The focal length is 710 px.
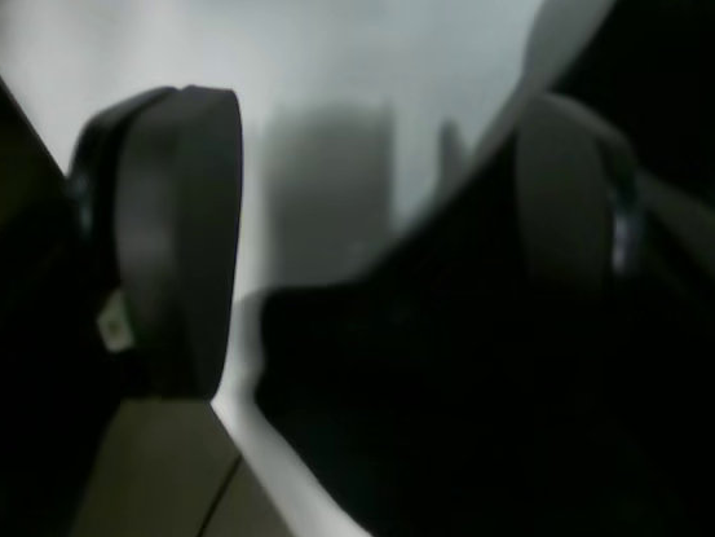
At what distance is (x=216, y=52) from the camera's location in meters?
0.26

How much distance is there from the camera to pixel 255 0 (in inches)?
9.65

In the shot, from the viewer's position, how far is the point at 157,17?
256 mm

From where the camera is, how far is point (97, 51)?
0.864ft

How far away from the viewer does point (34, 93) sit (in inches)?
10.61
